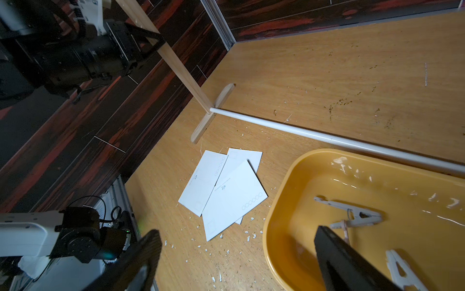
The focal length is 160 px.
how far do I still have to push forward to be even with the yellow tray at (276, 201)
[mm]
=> Around 102 millimetres
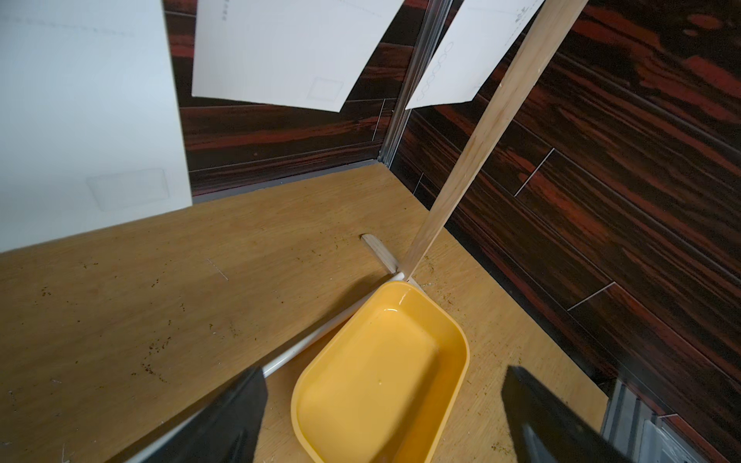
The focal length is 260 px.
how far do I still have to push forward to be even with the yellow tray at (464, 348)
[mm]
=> Around 213 millimetres
